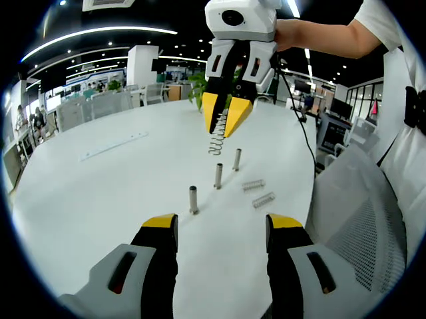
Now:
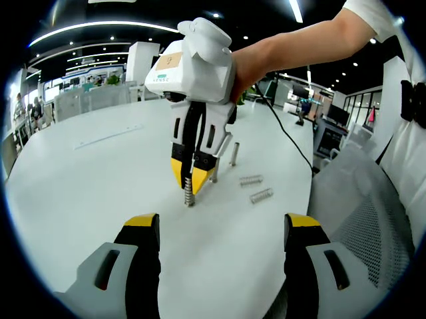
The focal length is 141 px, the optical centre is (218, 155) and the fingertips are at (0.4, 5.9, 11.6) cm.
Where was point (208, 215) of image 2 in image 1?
[212, 222]
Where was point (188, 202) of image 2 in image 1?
[192, 210]
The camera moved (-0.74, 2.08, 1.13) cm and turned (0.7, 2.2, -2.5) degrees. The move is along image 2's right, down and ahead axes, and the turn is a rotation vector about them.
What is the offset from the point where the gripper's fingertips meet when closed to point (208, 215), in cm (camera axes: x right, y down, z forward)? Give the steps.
In image 1: (212, 222)
Lens distortion: small
Corrected for the turn = (212, 222) rotated by (-0.7, -2.2, 2.5) degrees = (204, 224)
Shift in y = 224 - 215 = 9 px, too small to triangulate
Depth by eye ≈ 20.6 cm
Right of the camera ≈ -1.5 cm
Down from the camera ≈ 9.5 cm
Offset = (right, down, depth) - fingertips = (-1.5, 9.5, 20.6) - (0.4, 5.9, 11.6) = (-1.9, 3.6, 9.0) cm
Between the fingers? no
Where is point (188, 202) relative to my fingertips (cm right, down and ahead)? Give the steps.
In image 1: (192, 210)
Lens distortion: small
Corrected for the turn = (192, 210) rotated by (-0.7, -2.2, 2.5) degrees = (184, 211)
Shift in y = 211 - 202 = 9 px, too small to triangulate
Depth by eye ≈ 21.1 cm
Right of the camera ≈ -4.8 cm
Down from the camera ≈ 7.5 cm
Offset = (right, down, depth) - fingertips = (-4.8, 7.5, 21.1) - (0.4, 5.9, 11.6) = (-5.2, 1.6, 9.5) cm
Between the fingers? no
